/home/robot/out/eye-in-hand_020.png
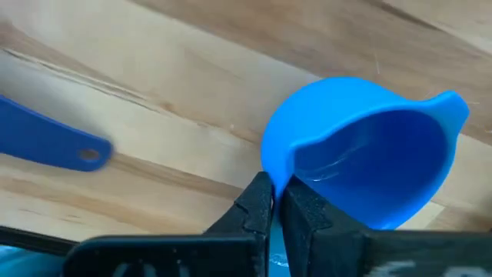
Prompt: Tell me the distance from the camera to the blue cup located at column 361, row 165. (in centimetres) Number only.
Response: 14.3

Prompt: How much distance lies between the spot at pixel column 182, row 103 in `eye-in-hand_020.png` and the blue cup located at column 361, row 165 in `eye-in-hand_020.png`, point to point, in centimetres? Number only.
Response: 11.0

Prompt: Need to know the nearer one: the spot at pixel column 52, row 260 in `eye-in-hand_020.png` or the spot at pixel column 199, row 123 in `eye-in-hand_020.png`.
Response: spot at pixel column 199, row 123 in `eye-in-hand_020.png`

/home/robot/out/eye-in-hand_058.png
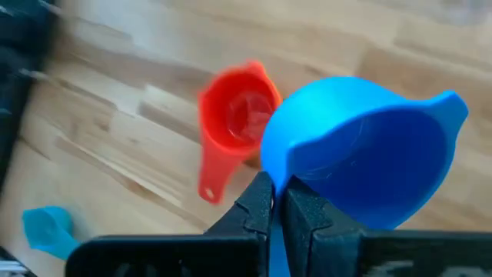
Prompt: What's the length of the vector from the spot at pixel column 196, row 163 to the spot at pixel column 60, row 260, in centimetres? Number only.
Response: 29.1

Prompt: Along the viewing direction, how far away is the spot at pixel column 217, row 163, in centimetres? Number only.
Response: 24.8

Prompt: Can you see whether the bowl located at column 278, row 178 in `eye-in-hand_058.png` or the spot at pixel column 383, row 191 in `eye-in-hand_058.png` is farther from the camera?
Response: spot at pixel column 383, row 191 in `eye-in-hand_058.png`

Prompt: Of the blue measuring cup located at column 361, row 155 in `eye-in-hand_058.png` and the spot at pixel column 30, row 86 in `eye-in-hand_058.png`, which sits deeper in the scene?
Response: spot at pixel column 30, row 86 in `eye-in-hand_058.png`

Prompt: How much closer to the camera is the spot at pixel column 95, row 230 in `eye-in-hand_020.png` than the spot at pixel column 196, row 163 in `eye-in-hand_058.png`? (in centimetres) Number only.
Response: 12.5

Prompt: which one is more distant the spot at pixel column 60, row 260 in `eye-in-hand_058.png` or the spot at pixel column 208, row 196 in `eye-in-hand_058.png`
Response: spot at pixel column 60, row 260 in `eye-in-hand_058.png`

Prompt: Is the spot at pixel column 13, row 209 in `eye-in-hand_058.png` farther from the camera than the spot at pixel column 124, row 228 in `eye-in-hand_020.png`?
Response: Yes

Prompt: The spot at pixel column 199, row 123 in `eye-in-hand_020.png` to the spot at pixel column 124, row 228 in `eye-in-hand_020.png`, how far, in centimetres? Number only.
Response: 11.1

